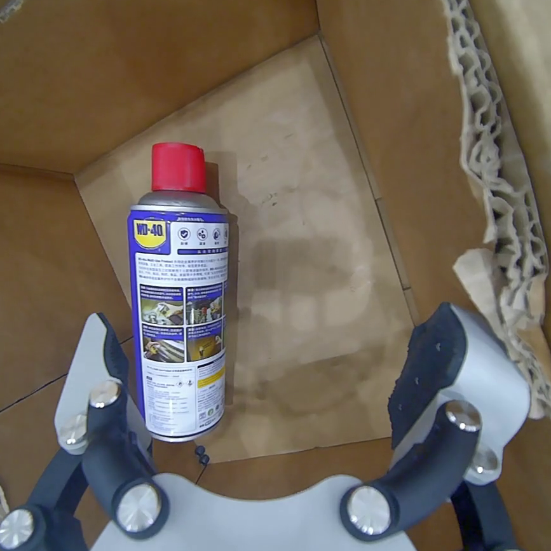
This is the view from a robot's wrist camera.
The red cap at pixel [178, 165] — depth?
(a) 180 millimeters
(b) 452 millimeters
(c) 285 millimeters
(a)
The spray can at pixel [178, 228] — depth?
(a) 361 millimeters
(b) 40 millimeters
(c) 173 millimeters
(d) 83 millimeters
(c)
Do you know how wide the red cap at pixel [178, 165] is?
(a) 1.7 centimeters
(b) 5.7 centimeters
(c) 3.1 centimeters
(c)
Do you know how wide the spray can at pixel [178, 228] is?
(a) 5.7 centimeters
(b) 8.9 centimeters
(a)
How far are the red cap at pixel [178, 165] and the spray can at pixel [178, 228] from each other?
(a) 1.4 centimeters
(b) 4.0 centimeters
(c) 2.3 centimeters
(b)
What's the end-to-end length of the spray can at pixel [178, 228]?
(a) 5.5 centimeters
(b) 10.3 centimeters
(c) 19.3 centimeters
(c)
